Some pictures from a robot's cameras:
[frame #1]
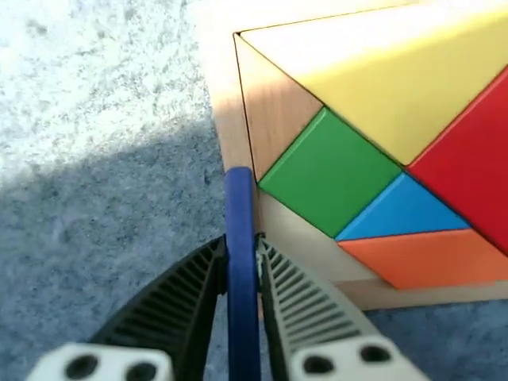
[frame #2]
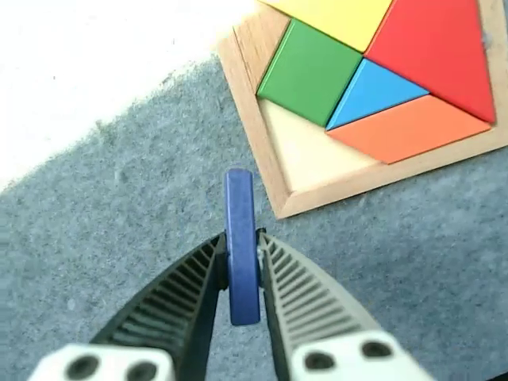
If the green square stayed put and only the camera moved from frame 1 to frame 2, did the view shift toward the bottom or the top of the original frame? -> The bottom.
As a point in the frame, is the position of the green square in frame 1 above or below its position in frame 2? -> Below.
